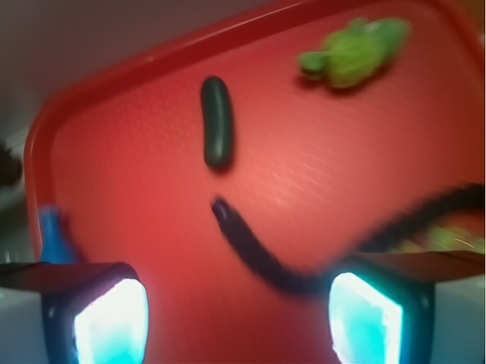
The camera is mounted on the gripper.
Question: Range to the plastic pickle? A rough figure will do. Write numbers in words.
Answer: one hundred ninety-five millimetres

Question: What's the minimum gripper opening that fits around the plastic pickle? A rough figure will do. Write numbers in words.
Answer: twenty-four millimetres

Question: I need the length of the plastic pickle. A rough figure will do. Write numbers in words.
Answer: seventy-eight millimetres

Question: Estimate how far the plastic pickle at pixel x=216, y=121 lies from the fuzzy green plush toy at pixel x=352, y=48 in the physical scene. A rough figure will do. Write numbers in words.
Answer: one hundred ten millimetres

